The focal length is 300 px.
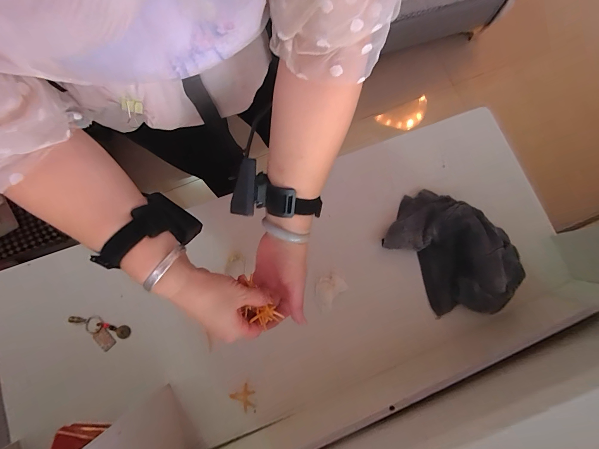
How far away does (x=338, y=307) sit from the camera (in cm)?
62.0

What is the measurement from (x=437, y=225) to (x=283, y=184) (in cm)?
30.6

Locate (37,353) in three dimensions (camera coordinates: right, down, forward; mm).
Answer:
(-449, 222, 511)

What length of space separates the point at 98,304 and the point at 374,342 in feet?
1.689

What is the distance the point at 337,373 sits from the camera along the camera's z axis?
0.592 m

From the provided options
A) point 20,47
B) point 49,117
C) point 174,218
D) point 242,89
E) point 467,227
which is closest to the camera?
point 20,47

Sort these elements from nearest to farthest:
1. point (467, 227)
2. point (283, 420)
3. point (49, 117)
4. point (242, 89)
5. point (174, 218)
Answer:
point (49, 117), point (174, 218), point (242, 89), point (467, 227), point (283, 420)

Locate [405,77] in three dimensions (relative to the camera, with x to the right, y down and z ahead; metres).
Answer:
(0.533, -0.738, 1.498)

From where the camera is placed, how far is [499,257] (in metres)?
0.471

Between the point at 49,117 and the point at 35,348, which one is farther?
the point at 35,348

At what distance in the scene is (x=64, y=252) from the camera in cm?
53.7

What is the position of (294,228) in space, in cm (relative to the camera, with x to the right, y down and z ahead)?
(-0.6, 0.5, 36.1)

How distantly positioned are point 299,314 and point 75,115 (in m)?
0.328

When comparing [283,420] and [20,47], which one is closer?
[20,47]

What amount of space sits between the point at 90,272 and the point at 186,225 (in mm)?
301

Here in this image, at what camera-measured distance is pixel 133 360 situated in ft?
1.656

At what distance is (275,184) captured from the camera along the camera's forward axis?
13.45 inches

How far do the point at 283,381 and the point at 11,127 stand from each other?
0.560m

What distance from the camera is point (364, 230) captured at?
57.8 centimetres

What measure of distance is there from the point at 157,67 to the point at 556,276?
702 millimetres

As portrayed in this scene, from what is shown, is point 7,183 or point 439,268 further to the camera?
point 439,268

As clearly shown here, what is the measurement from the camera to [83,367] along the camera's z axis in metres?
0.504

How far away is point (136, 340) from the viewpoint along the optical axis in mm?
515
